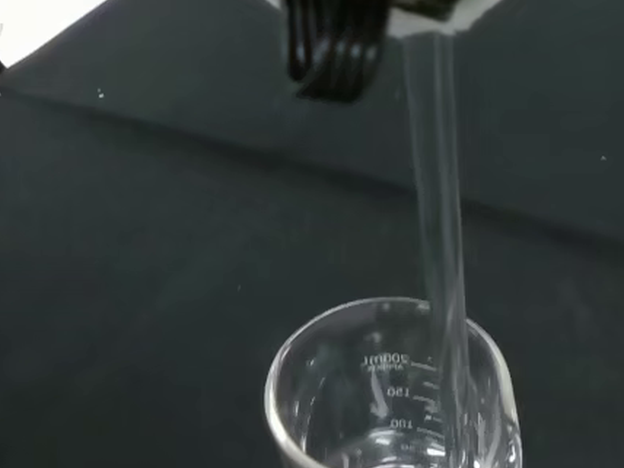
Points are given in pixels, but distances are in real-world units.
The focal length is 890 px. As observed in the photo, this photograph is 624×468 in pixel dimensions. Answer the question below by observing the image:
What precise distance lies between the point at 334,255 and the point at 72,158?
18.5 cm

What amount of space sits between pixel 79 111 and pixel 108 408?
0.801ft

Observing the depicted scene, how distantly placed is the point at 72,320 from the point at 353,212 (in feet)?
0.488

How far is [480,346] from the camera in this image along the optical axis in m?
0.254

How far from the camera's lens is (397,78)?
0.542m

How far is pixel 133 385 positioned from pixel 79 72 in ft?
0.939

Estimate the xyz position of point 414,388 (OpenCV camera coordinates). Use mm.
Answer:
(33, 50, 290)

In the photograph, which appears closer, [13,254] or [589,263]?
[589,263]

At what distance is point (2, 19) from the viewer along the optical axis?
2.362m

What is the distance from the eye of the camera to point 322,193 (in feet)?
1.534

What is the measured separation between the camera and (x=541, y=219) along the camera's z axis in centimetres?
43.3

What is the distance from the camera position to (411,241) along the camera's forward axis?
0.433 metres

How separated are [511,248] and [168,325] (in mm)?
163

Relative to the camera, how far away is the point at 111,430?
36.7 centimetres

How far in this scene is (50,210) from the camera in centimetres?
48.4

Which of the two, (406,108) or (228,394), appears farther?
(406,108)

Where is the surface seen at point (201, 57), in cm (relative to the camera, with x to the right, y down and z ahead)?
(-7.3, -11.8, 59.0)

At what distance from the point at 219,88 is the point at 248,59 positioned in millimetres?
36

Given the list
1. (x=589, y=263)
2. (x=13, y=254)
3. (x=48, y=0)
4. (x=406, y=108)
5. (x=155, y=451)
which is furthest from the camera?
(x=48, y=0)

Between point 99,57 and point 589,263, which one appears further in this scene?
point 99,57

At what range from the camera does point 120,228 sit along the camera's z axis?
465 millimetres

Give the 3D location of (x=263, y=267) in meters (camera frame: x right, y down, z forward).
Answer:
(-0.024, 0.016, 0.430)

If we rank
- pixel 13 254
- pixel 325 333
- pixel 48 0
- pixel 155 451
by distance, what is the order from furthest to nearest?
pixel 48 0 → pixel 13 254 → pixel 155 451 → pixel 325 333
